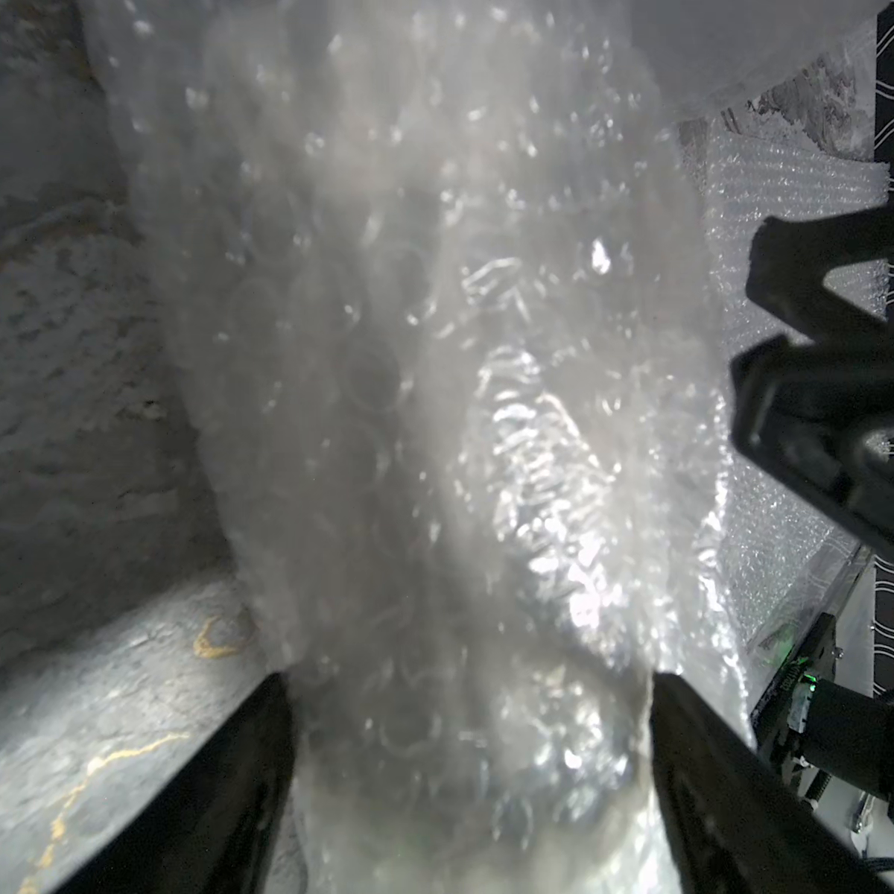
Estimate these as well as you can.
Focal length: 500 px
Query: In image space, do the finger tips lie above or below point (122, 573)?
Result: below
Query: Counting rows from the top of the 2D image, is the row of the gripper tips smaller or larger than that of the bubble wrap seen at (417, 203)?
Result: larger
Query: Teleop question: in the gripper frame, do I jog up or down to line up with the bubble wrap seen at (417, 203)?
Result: up
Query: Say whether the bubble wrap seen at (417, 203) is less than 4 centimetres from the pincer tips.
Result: no
